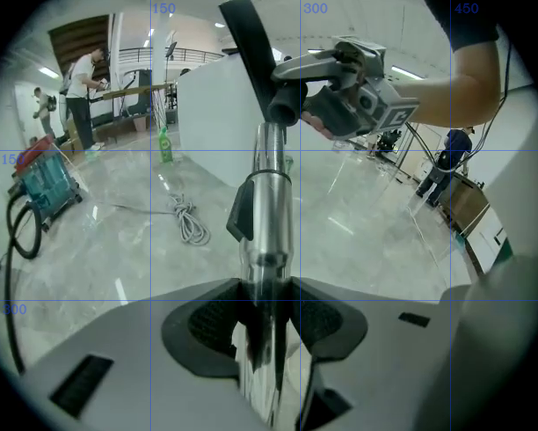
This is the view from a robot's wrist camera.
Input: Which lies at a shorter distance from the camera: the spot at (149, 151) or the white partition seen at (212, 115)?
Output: white partition seen at (212, 115)
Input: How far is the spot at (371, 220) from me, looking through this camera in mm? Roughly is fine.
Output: 666
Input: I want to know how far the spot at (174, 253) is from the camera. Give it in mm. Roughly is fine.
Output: 342
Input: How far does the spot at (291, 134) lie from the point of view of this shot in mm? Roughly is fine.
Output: 670
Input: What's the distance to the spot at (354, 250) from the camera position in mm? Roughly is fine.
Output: 477
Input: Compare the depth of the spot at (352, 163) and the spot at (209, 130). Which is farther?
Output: spot at (352, 163)
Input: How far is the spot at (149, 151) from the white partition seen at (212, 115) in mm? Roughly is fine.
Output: 898
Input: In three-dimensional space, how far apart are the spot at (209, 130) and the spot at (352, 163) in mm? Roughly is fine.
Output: 1777
